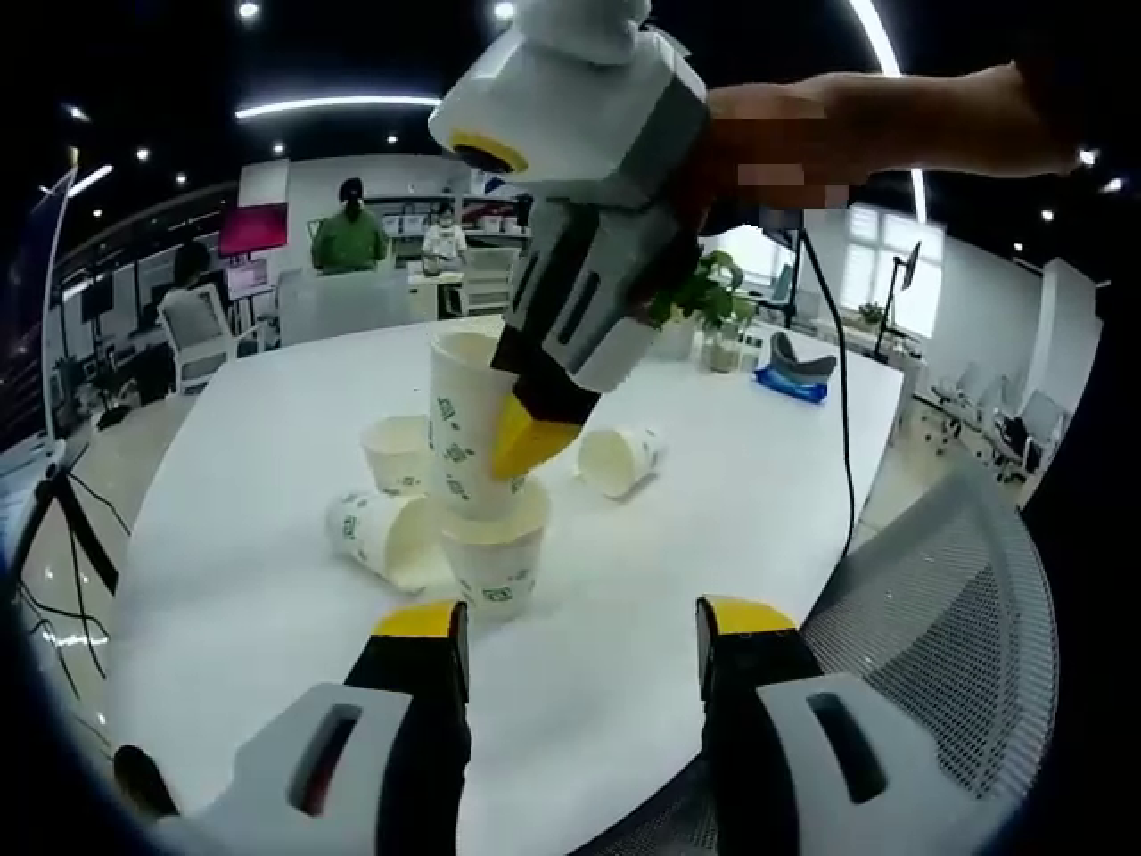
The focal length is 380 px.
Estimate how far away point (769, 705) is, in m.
0.049
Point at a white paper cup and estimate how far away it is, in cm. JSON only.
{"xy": [619, 459], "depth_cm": 37.6}
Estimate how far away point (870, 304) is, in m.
3.541
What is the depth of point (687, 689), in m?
0.199
